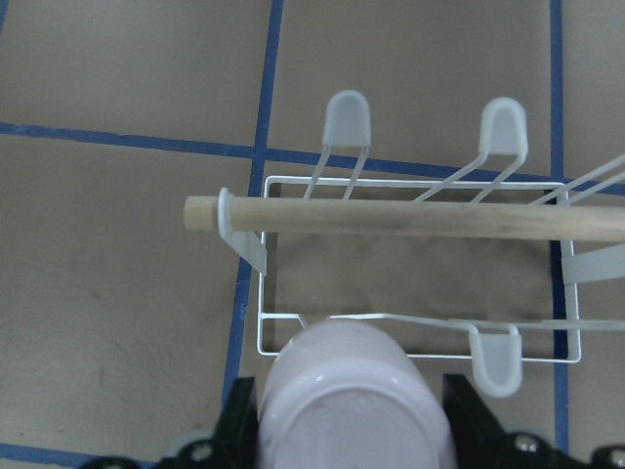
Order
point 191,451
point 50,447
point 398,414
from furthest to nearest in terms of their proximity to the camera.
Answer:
point 50,447 → point 398,414 → point 191,451

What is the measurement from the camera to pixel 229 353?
0.330 meters

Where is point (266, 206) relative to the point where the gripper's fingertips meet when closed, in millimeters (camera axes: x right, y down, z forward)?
(-30, -68, 10)

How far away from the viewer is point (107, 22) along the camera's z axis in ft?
1.251

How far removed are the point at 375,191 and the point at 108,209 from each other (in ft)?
0.677

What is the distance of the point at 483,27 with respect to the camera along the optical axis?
0.381 metres

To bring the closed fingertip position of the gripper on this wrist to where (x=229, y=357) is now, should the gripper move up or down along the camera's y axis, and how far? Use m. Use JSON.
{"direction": "down", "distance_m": 0.031}

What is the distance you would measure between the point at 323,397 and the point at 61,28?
0.394 meters

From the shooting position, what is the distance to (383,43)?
0.378 metres

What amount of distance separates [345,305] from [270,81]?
19.0 centimetres

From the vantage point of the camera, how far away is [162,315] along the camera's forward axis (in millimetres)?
335

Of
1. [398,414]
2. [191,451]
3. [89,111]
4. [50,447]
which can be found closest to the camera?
[191,451]

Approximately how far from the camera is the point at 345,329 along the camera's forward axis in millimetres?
168

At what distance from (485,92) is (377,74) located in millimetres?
89

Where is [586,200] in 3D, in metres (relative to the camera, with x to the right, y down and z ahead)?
(0.211, -0.026, 0.352)

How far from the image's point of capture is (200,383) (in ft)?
1.071

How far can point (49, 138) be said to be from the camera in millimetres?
361

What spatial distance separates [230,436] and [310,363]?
35 millimetres

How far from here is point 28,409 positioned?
323mm

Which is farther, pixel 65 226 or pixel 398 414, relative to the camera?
pixel 65 226

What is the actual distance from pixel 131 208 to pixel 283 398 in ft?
0.850

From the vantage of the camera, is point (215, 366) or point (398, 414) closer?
point (398, 414)

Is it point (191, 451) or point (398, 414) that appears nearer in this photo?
point (191, 451)

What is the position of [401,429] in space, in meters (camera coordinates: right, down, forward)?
(0.026, 0.058, 0.136)

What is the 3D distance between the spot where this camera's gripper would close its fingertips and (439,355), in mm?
190

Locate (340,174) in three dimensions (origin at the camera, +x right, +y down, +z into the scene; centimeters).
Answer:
(2.0, -4.7, 35.5)

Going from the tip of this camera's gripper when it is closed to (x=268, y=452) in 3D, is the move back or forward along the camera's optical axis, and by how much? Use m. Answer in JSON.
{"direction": "back", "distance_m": 0.025}
